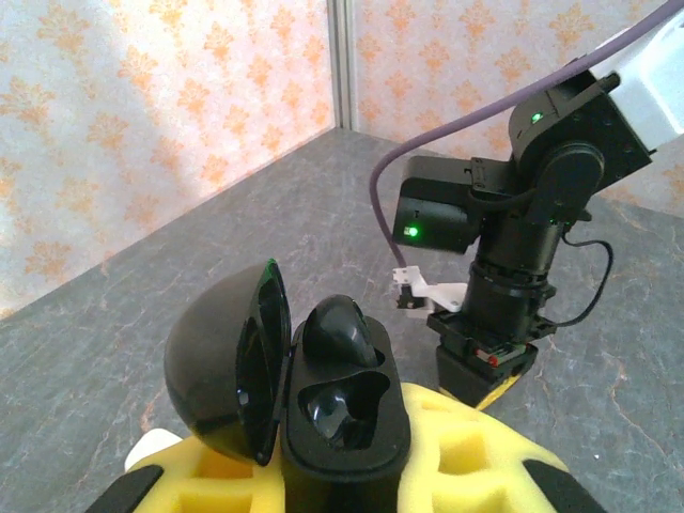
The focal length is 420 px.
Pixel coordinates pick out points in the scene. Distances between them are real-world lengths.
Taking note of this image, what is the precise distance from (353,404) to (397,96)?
0.85 m

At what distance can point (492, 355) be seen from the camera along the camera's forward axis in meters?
0.31

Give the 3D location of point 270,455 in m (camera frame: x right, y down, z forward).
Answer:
(-0.010, 0.031, 0.064)

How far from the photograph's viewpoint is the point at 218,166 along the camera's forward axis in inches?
28.67

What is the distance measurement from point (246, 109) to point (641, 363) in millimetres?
671

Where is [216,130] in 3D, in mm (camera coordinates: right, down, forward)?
(-201, -211, 700)

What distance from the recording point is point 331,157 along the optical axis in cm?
80.5

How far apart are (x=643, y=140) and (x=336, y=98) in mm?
740

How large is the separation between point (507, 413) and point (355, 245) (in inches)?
11.56

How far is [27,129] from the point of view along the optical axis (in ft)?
1.61

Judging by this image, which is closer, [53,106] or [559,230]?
[559,230]

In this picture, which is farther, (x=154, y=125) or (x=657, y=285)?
(x=154, y=125)

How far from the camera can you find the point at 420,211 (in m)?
0.31

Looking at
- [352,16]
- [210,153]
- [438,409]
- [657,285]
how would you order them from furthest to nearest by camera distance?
[352,16] > [210,153] > [657,285] > [438,409]

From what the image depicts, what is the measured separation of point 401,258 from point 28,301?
492 mm

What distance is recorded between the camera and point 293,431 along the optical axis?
63 millimetres

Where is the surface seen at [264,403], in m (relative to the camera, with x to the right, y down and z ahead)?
(-0.011, 0.023, 0.066)

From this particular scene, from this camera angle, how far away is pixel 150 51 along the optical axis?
571 mm

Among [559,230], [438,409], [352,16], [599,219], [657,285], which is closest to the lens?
[438,409]

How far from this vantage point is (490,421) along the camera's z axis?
69 mm

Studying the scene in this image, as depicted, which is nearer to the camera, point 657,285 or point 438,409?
point 438,409

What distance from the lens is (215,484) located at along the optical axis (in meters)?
0.06

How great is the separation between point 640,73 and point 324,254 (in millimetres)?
416
